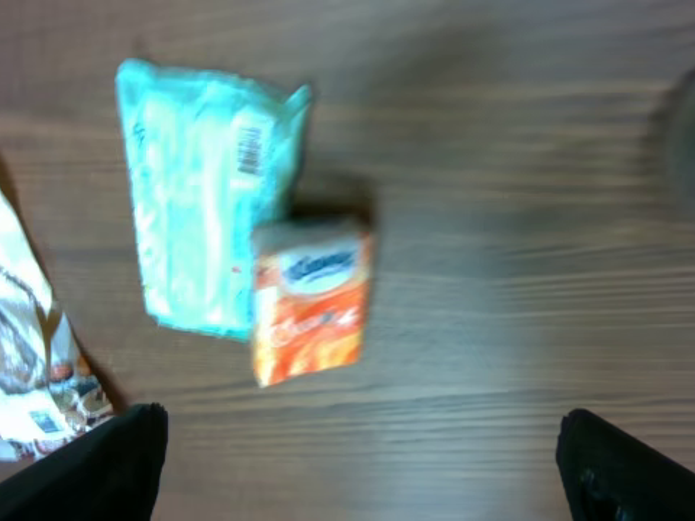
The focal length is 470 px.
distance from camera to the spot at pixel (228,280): 22.8 centimetres
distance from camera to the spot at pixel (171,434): 32.9 centimetres
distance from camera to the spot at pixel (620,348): 23.5 centimetres
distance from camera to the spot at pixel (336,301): 21.1 centimetres
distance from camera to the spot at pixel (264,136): 19.4 centimetres
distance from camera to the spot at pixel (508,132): 19.5 centimetres
